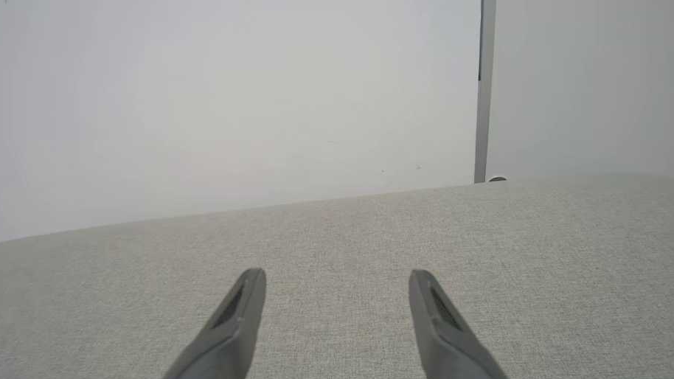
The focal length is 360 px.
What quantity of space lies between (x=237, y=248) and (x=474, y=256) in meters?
0.228

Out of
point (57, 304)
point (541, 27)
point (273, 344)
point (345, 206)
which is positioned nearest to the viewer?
point (273, 344)

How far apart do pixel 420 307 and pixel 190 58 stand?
25.05 inches

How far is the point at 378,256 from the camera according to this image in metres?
0.322

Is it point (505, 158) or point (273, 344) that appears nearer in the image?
point (273, 344)

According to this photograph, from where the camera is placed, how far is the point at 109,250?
416 millimetres

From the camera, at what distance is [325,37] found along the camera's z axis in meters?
0.600

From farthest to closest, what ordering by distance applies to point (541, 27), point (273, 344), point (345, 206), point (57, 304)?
1. point (541, 27)
2. point (345, 206)
3. point (57, 304)
4. point (273, 344)

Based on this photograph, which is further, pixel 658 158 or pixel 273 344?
pixel 658 158

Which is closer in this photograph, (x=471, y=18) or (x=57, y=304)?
(x=57, y=304)

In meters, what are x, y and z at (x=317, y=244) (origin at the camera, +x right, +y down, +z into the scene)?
(-0.020, 0.054, 0.353)

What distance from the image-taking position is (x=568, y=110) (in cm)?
62.8

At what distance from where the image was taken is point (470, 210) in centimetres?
38.6

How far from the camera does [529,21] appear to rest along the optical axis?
22.72 inches

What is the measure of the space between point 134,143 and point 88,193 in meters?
0.161

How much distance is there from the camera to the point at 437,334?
0.081 m

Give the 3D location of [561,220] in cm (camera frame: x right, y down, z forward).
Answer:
(21.2, 3.0, 34.5)

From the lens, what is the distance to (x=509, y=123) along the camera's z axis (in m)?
0.645

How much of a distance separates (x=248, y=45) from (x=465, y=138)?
404mm

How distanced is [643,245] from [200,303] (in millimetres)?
370

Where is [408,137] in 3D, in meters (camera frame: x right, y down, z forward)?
(0.126, -0.092, 0.664)

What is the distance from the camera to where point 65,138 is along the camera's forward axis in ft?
2.200

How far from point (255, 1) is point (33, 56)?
1.306 ft
